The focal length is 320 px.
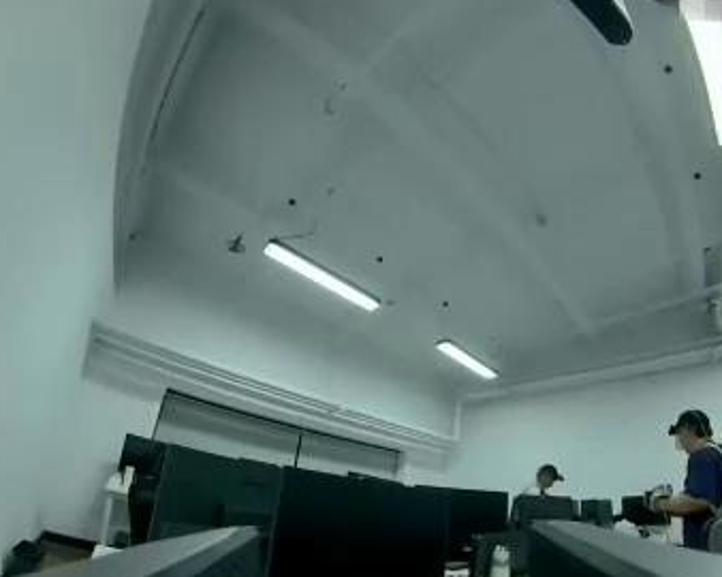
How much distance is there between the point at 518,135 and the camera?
2192 mm

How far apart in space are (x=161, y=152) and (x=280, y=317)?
87.74 inches

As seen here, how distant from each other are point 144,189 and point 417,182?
2610mm

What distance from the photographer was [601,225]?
2.53m

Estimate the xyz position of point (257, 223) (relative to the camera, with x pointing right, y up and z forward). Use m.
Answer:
(-0.989, 0.638, 3.159)

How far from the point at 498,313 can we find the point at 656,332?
2267 mm

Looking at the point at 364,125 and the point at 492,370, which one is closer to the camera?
the point at 364,125

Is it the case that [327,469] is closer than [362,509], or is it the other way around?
[362,509]

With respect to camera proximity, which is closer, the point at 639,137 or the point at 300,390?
the point at 639,137

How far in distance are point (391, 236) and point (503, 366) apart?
10.377 ft

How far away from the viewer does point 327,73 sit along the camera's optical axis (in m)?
2.11

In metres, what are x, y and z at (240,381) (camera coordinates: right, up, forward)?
(-1.331, -0.958, 3.355)

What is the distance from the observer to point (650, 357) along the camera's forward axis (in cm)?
305.4

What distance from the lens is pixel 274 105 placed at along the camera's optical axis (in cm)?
239.5

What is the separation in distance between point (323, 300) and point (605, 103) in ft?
11.46

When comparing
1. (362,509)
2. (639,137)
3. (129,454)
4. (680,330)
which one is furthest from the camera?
(680,330)

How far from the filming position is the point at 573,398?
385.8cm

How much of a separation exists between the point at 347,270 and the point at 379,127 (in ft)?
5.71

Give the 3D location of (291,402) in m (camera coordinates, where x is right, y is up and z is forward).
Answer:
(-0.850, -1.317, 3.647)

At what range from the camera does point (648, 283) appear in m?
2.85

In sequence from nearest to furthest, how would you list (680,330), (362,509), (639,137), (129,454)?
(362,509)
(639,137)
(129,454)
(680,330)

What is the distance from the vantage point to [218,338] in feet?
11.61

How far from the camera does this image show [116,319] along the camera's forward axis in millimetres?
3007
